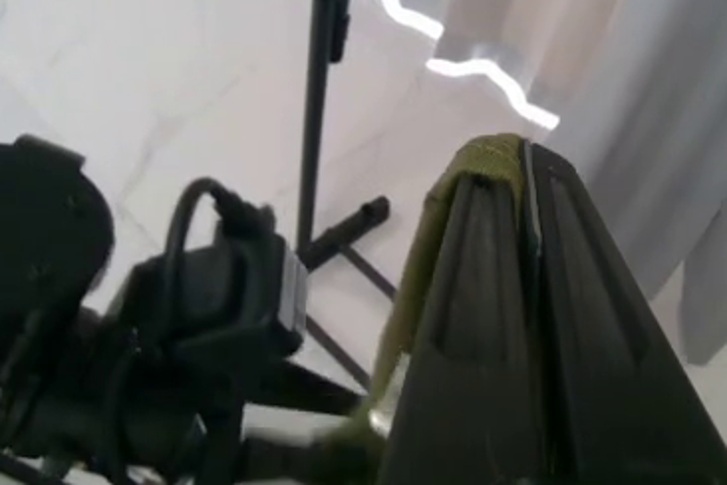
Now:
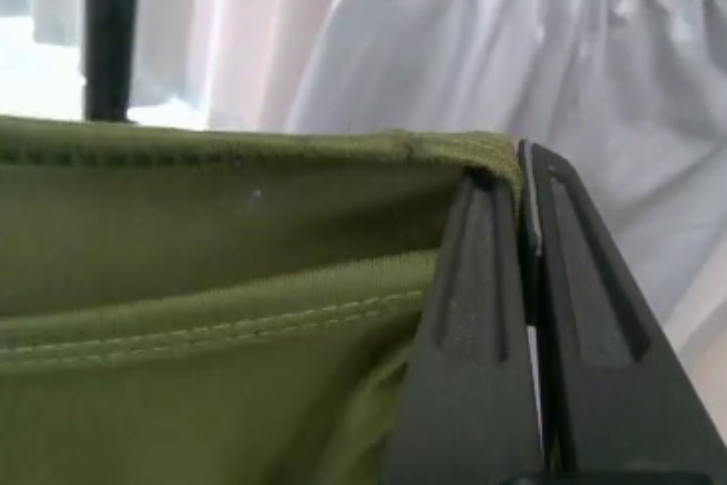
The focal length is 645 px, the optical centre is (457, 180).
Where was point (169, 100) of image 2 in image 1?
out of view
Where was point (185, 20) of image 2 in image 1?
out of view
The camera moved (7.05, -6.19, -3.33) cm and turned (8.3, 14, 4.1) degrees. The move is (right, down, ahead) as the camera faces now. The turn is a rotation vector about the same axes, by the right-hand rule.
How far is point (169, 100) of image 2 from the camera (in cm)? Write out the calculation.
Same point in image 1: out of view, so can't triangulate
Depth by eye ~ 163.1 cm
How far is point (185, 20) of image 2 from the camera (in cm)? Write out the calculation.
Same point in image 1: out of view, so can't triangulate
Depth by eye ~ 151.0 cm
